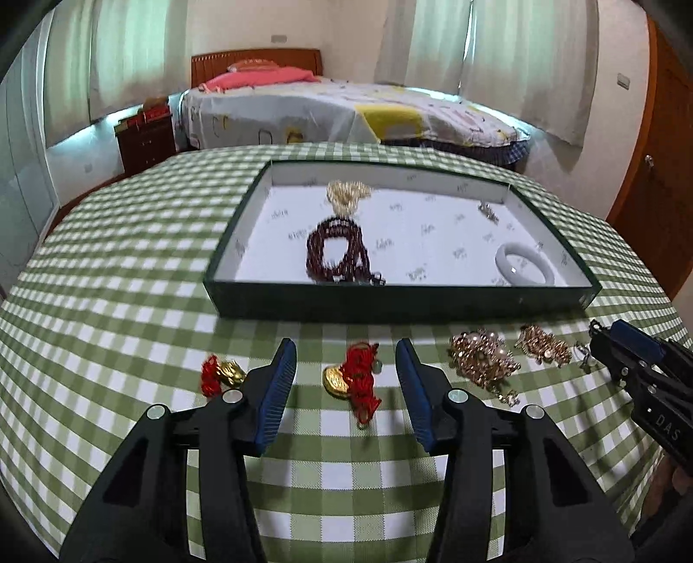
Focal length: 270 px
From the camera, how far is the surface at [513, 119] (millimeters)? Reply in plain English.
The camera is separated from the surface at [513, 119] by 1225 mm.

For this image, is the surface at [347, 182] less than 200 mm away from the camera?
no

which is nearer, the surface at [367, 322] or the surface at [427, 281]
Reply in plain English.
For the surface at [367, 322] versus the surface at [427, 281], closer to the camera is the surface at [367, 322].

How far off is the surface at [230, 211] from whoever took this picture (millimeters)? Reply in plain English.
From the look of it, the surface at [230, 211] is 262 mm from the camera.

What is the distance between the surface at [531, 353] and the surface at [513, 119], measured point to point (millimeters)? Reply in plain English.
The distance from the surface at [531, 353] to the surface at [513, 119] is 1778 mm.

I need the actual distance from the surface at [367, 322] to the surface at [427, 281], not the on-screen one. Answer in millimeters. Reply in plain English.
Straight-line distance, the surface at [367, 322] to the surface at [427, 281]: 65 mm.

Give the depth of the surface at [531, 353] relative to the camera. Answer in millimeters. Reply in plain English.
The camera sees the surface at [531, 353] at a depth of 157 mm.

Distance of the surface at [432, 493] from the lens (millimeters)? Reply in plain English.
The distance from the camera to the surface at [432, 493] comes out to 94 mm.

